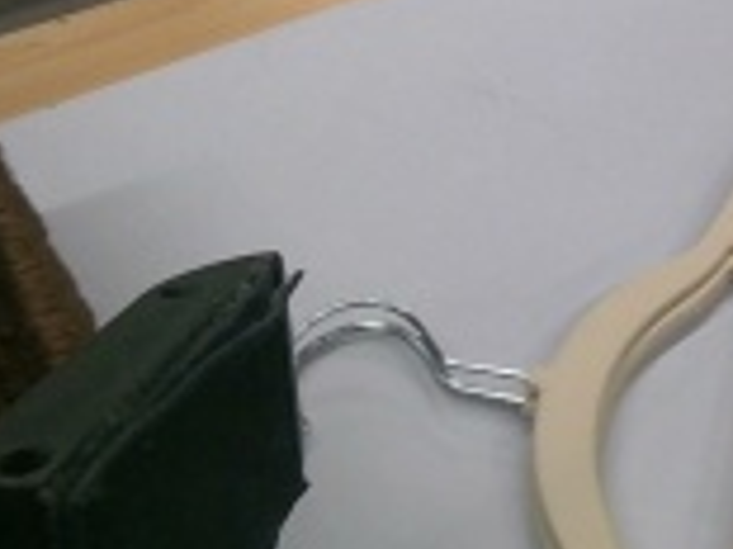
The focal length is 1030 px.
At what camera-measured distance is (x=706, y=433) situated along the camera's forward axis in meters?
0.301

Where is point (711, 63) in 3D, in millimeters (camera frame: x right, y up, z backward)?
(148, 91, -424)

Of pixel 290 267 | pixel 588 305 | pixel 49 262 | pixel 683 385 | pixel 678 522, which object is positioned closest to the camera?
pixel 49 262

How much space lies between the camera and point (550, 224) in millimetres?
370

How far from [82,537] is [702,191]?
339 mm

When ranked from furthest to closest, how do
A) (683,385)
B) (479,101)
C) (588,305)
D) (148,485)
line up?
(479,101) → (588,305) → (683,385) → (148,485)

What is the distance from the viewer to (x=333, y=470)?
0.314 meters

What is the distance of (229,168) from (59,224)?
0.204 ft

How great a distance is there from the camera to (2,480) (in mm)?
68

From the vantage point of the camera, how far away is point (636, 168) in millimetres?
385

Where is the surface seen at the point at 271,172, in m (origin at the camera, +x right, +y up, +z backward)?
(-0.034, 0.039, -0.409)

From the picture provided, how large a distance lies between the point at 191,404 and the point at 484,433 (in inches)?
9.50

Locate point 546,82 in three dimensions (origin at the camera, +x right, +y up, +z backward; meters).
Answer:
(0.076, 0.081, -0.428)

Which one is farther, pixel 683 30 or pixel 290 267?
pixel 683 30

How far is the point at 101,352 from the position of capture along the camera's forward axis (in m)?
0.084

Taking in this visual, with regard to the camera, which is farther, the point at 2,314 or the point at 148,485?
the point at 2,314

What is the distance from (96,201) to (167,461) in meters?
0.344

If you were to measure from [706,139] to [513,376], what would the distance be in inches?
5.50

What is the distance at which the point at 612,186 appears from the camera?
0.380m

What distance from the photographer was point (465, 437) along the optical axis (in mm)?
314

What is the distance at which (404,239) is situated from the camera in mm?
375

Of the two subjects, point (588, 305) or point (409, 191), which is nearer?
point (588, 305)

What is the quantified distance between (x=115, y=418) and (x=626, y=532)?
236 millimetres
